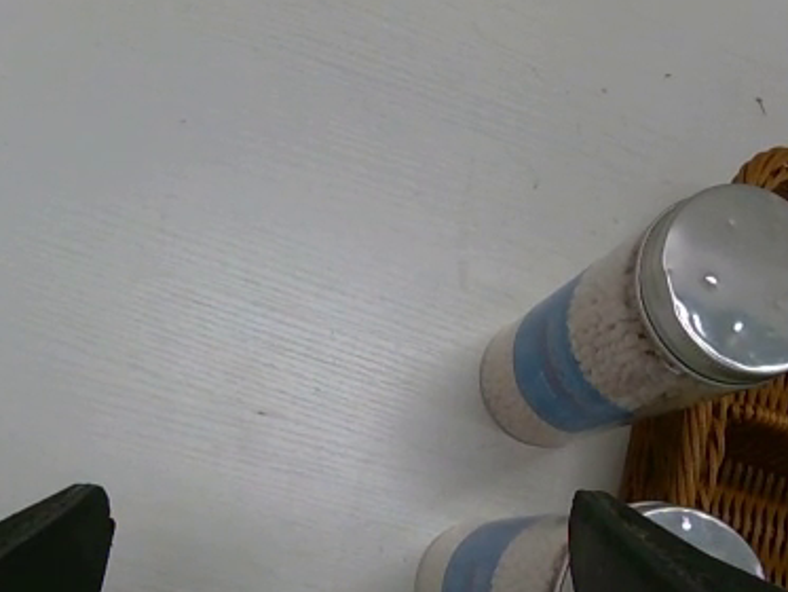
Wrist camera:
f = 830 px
Operator: Estimate how far the grey-lidded jar at (710, 305) sits to the left or right of the gripper tips. Tell me briefly.
Robot: Approximately 4 in to the right.
Operator: If the hand keeps moving straight where it points, how far until the fingertips are level with the grey-lidded jar at (710, 305)? Tell me briefly.
Robot: 3 in or so.
